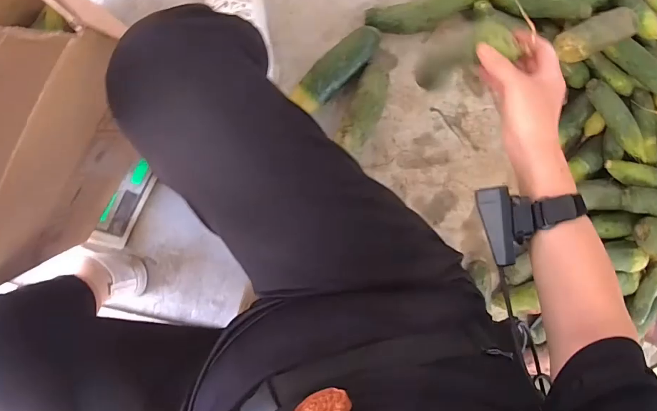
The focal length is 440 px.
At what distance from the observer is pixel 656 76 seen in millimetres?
557

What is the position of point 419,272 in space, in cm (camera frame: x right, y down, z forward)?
(8.4, 6.2, 39.8)

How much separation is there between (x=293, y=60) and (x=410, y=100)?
0.209 meters

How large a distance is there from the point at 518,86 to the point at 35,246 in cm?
55.7

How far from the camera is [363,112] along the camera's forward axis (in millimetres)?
670

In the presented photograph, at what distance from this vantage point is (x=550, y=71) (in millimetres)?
378

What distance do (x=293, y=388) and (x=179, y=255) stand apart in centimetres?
52.7

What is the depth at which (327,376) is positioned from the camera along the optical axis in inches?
11.88

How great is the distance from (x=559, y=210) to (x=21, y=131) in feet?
1.487

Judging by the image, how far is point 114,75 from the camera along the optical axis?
29.8 centimetres

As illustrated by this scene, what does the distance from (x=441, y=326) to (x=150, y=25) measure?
0.339 m

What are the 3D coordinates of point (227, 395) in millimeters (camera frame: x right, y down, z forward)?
(-81, 155, 330)

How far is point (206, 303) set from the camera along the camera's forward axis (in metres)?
0.767

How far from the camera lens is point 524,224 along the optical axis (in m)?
0.352

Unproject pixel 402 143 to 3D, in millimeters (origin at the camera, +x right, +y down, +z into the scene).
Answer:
(125, -104, 735)

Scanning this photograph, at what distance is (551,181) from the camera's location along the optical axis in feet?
1.156

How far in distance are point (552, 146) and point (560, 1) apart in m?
0.395

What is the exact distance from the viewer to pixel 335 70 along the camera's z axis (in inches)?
26.07
